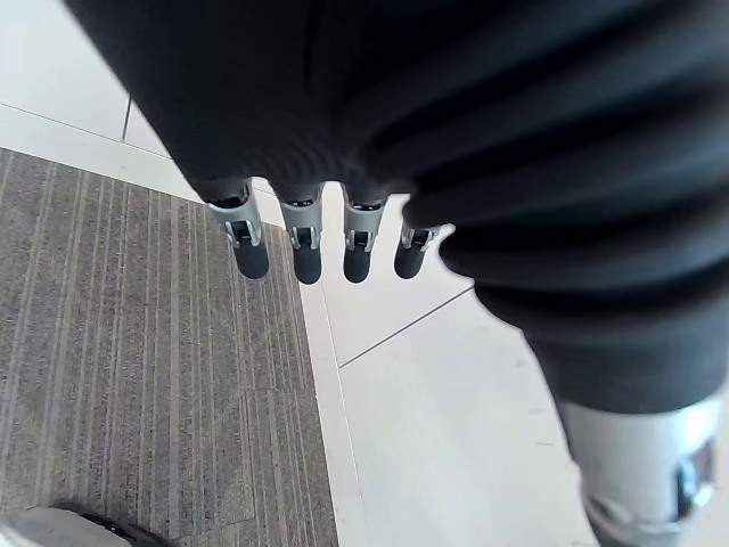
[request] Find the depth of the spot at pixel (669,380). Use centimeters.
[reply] 6.8
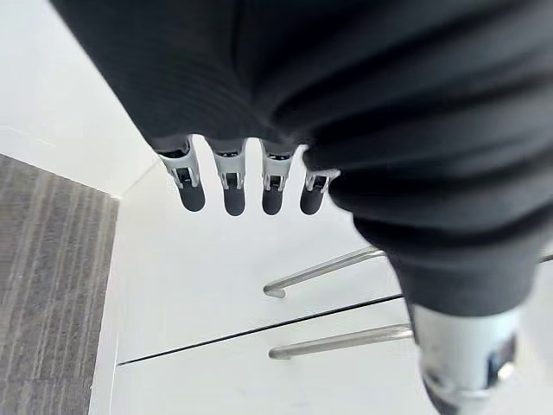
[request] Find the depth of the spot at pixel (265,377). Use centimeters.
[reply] 25.5
